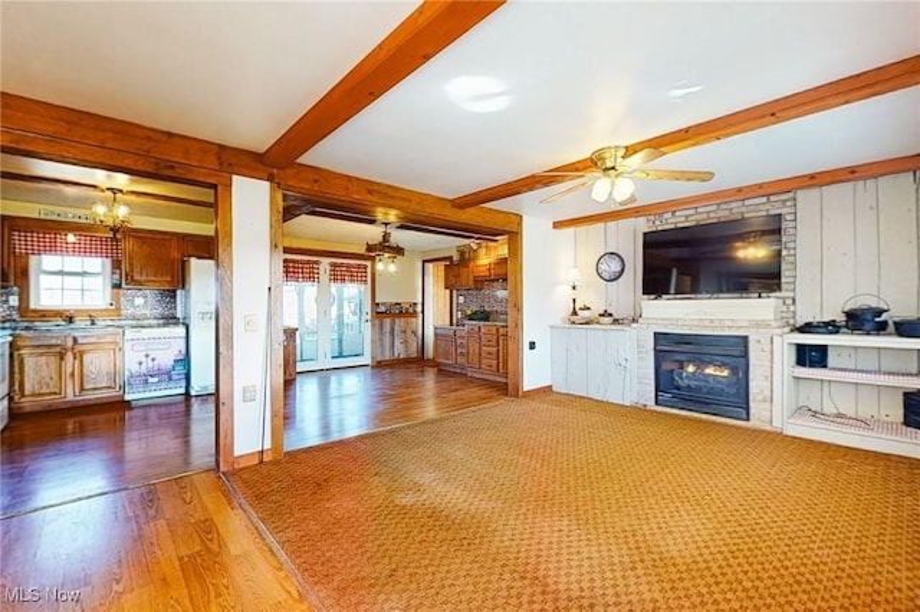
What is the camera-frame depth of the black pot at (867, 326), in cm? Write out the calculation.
Edge pixels: (846, 326), (888, 326)
Actual size across the line of sight ≈ 37.3 cm
Size in the image = 888 − 846 = 42 px
Focal length ≈ 410 px
Depth = focal length × actual size ÷ size in the image = 410 × 37.3 ÷ 42 = 364.1 cm
